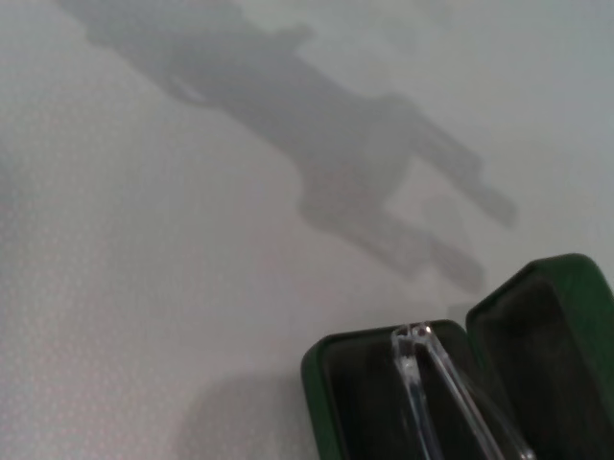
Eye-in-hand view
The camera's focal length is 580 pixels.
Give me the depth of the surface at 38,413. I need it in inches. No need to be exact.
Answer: 7 inches or so.
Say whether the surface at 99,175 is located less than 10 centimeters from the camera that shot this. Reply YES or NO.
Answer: NO
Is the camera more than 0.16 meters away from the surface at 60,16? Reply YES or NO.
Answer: YES
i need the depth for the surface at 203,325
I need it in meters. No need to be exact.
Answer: About 0.20 meters.
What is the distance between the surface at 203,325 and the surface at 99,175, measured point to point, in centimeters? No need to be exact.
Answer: Looks like 7 centimeters.
